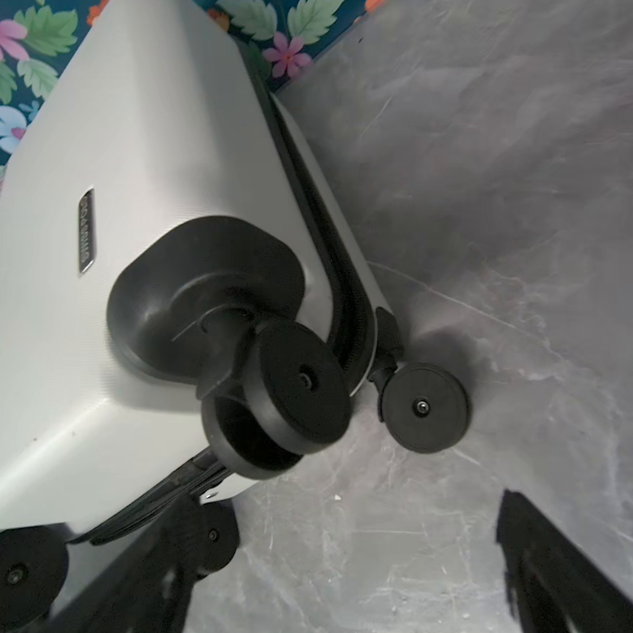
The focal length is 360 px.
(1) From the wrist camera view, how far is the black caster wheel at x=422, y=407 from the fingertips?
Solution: around 6.7 in
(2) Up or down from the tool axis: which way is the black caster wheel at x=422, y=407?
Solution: down
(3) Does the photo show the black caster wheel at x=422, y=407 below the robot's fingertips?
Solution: no
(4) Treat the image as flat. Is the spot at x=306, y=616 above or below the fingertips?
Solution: below
